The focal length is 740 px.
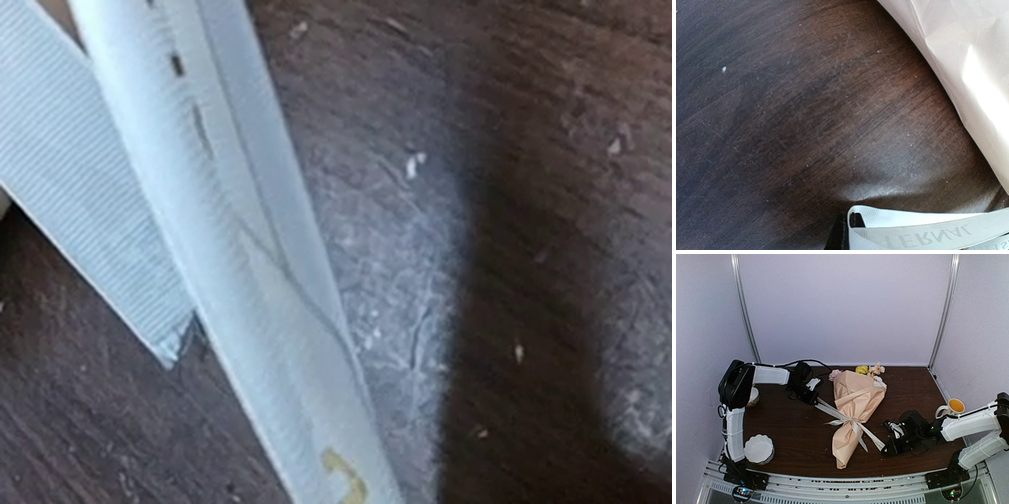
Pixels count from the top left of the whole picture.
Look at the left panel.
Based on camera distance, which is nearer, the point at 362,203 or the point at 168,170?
the point at 168,170

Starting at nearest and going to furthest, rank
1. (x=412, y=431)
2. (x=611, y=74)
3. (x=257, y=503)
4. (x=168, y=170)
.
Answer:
(x=168, y=170) → (x=611, y=74) → (x=412, y=431) → (x=257, y=503)

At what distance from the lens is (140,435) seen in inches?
5.46

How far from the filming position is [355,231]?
10.3cm

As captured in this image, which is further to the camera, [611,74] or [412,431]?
[412,431]

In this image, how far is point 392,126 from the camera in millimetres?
98

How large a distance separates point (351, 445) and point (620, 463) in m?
0.035

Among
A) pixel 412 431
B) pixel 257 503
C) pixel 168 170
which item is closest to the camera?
pixel 168 170

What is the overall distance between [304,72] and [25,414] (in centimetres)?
11.7

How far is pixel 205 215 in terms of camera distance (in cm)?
5.5

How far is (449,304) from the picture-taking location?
3.72 inches

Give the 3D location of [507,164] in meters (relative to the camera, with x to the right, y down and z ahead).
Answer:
(0.021, -0.011, 0.088)

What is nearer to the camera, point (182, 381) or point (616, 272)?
point (616, 272)

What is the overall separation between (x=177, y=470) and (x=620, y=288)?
0.292ft

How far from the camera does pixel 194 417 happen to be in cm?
12.8

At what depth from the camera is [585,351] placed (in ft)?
0.274

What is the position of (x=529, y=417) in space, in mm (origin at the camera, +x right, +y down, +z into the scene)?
(24, 21, 88)

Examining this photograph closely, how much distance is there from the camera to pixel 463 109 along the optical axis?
9.1 centimetres

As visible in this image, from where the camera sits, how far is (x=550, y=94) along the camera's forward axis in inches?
3.29

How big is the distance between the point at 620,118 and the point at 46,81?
0.079m

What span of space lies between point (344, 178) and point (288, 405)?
0.048m

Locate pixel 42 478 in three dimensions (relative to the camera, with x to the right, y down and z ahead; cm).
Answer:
(-7.3, 5.6, 16.7)

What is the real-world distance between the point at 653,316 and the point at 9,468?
16.7cm
